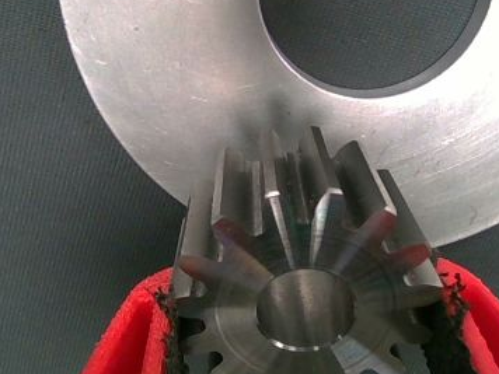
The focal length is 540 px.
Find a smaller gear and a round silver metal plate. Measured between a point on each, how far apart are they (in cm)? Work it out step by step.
Smaller gear: pixel (303, 271), depth ≈ 8.2 cm
Round silver metal plate: pixel (477, 137), depth ≈ 12.7 cm
Offset in the image plane ≈ 4.9 cm
Depth offset = 12.7 - 8.2 = 4.5 cm
Distance = √(offset in the image plane² + depth offset²) = √(4.9² + 4.5²) = 6.7 cm
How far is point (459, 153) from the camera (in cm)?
12.8
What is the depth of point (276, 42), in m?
0.125
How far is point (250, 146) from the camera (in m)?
0.127
